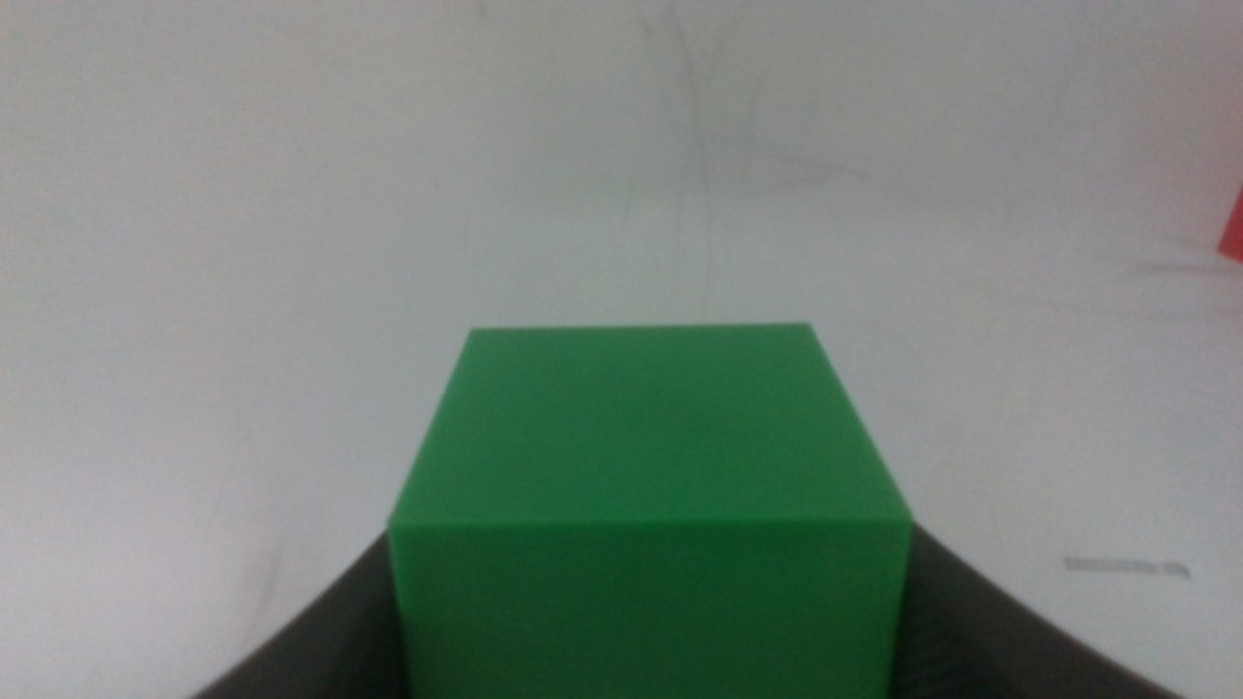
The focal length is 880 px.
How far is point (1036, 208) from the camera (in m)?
0.187
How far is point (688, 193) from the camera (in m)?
0.178
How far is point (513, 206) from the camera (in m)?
0.175
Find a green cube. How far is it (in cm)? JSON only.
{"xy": [649, 525], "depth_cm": 9.2}
